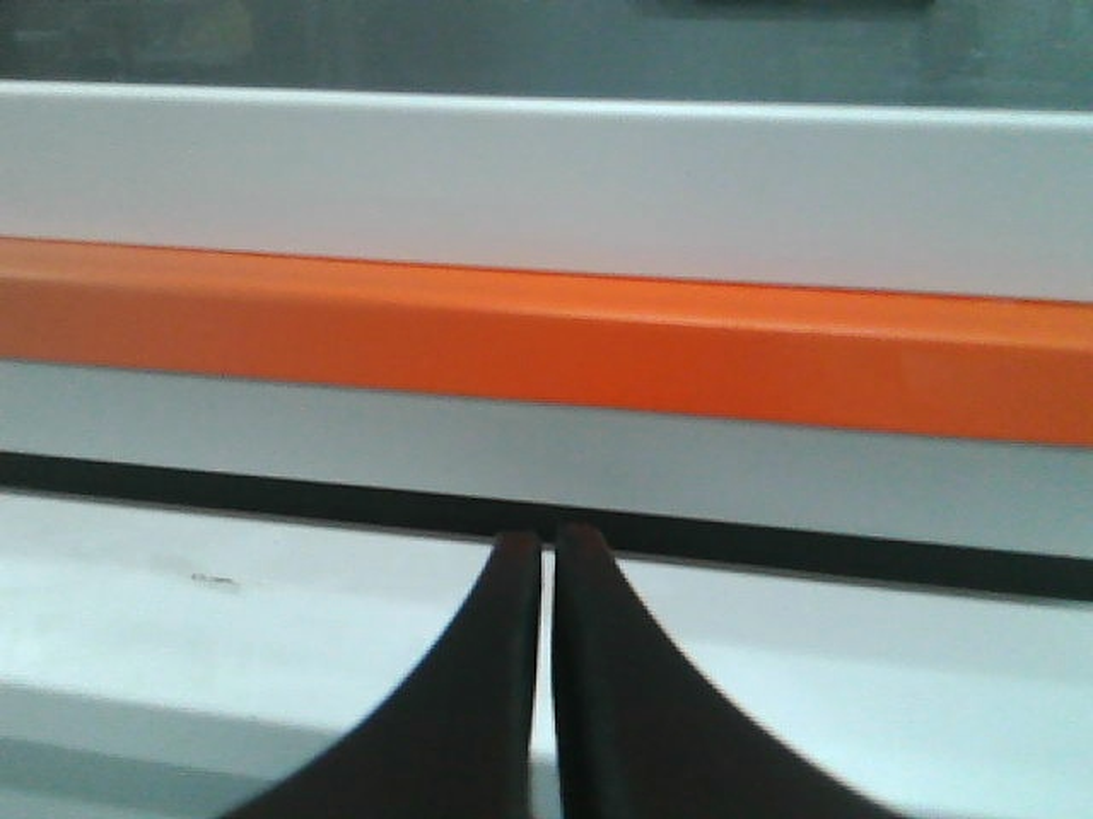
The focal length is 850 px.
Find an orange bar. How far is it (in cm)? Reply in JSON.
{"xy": [885, 362], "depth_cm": 17.4}
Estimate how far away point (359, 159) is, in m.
0.191
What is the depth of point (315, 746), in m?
0.190
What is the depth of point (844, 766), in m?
0.179
